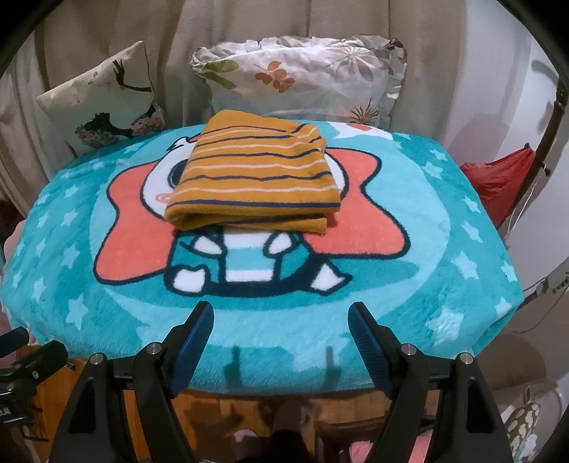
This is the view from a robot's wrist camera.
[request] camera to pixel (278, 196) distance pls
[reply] 244 mm
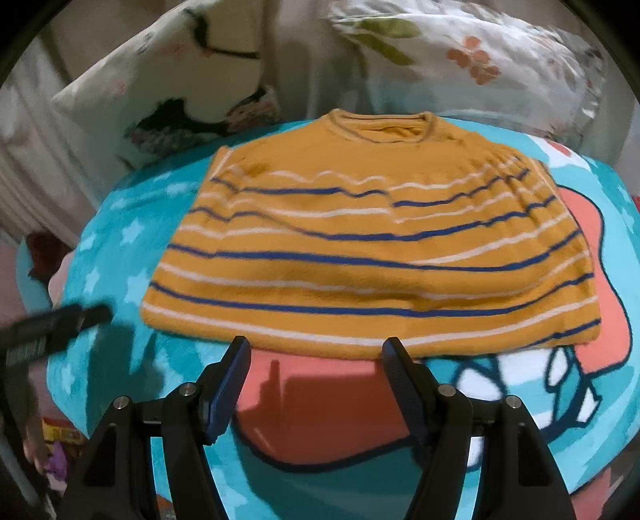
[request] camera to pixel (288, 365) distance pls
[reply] 169 mm
